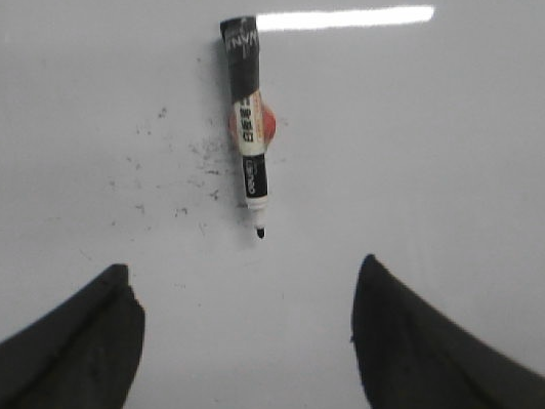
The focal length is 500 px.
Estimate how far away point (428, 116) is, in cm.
33.0
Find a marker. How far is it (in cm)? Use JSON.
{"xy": [238, 30], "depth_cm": 28.0}
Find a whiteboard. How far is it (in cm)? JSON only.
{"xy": [79, 153], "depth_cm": 32.4}
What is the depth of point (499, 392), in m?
0.07
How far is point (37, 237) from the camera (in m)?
0.34
